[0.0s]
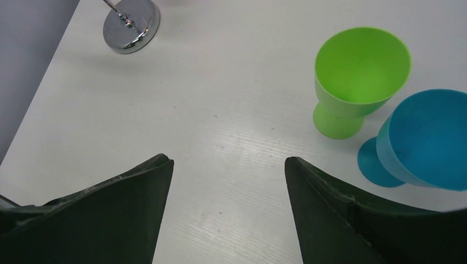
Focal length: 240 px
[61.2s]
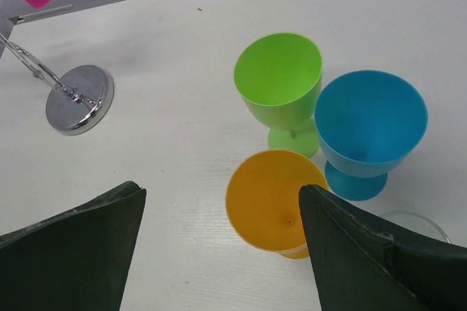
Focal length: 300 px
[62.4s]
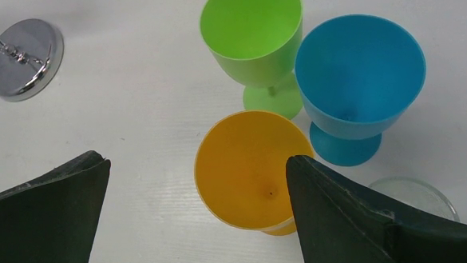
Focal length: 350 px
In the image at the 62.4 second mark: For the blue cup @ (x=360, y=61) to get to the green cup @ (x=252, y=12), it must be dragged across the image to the left.
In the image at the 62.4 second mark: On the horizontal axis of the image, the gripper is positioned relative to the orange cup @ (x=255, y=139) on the left.
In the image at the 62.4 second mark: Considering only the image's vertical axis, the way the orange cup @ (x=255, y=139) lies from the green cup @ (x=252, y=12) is down.
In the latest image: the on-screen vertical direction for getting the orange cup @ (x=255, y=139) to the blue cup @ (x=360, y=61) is up
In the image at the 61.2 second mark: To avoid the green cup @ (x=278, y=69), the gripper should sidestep left.
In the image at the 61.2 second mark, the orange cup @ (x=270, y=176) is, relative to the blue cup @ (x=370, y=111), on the left.
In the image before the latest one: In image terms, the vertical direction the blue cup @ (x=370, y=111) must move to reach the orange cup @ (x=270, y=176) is down.
